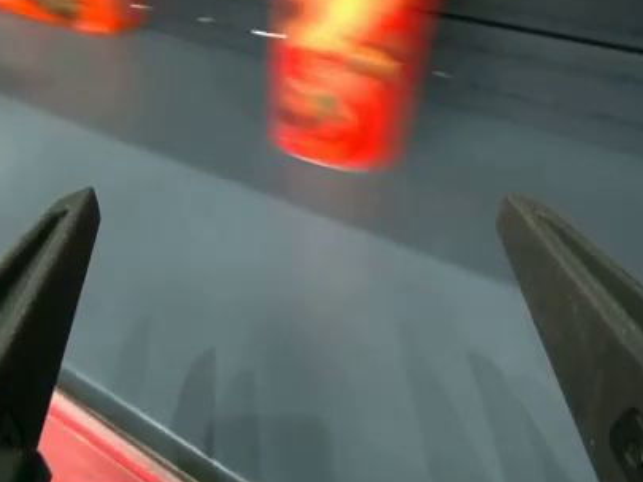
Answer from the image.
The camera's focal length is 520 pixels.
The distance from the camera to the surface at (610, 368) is 8.9 cm.
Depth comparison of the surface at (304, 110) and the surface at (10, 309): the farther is the surface at (304, 110).
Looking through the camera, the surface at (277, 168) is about 27.2 cm away.
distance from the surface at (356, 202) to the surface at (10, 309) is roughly 19.4 cm
